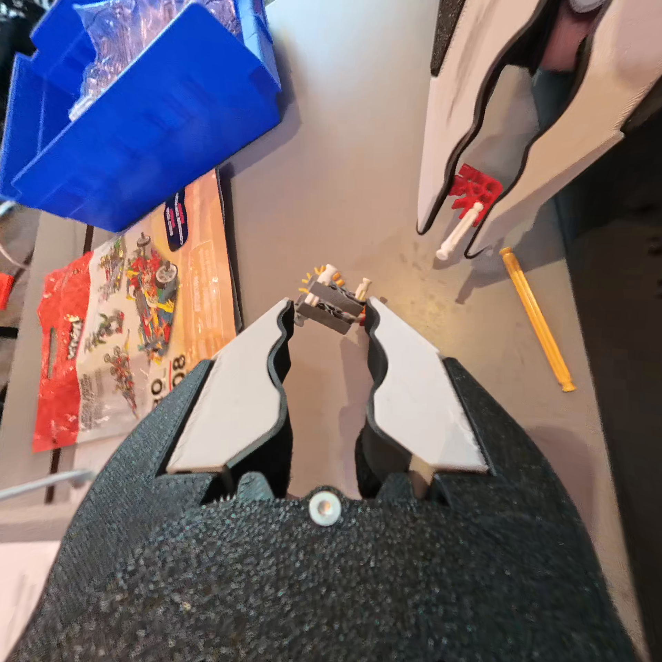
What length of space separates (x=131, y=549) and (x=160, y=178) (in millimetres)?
353

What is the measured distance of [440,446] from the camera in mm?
66

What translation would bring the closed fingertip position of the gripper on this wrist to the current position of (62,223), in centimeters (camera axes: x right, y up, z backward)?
(-42.2, 15.4, -28.5)

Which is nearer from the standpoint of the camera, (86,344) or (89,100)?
(89,100)

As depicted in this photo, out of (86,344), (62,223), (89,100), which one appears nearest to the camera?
(89,100)

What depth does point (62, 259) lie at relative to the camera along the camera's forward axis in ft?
1.370

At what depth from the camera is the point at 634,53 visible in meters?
0.086

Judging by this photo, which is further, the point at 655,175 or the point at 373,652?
the point at 655,175

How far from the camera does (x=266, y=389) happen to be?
0.267ft

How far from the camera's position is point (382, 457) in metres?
0.072

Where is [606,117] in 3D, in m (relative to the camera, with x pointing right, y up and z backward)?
(0.094, 0.073, -0.095)

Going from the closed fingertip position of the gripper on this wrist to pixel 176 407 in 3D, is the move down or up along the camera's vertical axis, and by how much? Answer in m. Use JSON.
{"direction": "down", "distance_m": 0.036}

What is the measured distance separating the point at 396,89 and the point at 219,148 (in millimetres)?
175

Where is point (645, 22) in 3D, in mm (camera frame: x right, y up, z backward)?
(94, 92, -83)

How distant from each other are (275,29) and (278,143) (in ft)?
0.477

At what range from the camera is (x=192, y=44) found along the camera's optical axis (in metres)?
0.196

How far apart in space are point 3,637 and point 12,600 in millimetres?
11

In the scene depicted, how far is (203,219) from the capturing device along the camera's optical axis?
0.267m

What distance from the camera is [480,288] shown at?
175 mm

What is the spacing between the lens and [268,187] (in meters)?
0.264

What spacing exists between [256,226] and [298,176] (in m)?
0.060

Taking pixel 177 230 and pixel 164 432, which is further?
pixel 177 230

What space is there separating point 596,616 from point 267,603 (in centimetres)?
5.0

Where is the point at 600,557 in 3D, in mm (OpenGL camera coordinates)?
(129, -108, -133)

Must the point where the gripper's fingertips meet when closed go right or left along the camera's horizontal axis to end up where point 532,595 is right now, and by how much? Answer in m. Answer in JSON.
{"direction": "right", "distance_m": 0.030}

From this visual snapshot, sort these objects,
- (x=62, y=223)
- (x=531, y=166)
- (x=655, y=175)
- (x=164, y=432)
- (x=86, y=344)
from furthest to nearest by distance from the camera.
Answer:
(x=62, y=223)
(x=86, y=344)
(x=655, y=175)
(x=531, y=166)
(x=164, y=432)

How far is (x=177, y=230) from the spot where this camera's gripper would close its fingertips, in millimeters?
228
